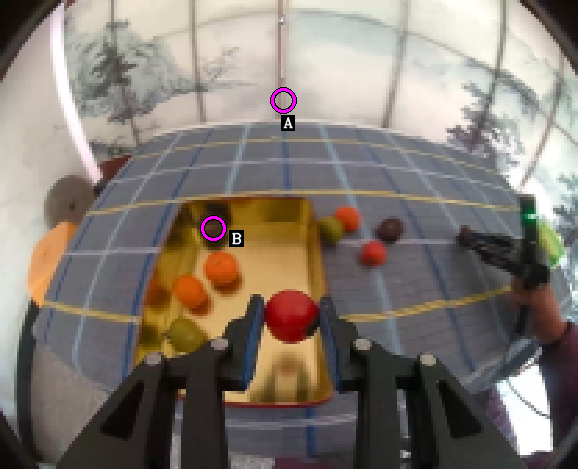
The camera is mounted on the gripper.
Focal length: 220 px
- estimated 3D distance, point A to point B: 81.6 cm.
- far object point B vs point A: Point A.
